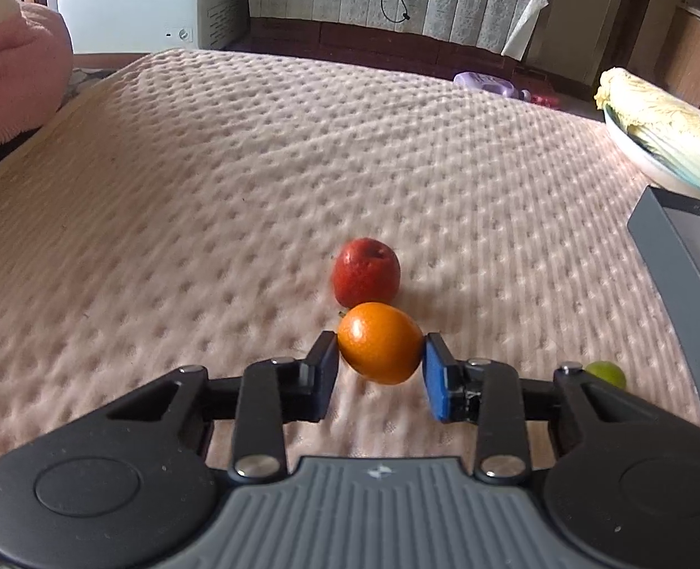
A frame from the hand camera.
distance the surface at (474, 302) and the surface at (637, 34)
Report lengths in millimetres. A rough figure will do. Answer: 3567 mm
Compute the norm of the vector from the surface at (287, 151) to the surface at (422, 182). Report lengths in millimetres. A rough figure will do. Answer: 103 mm
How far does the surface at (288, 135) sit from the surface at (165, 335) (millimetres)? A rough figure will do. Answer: 196 mm
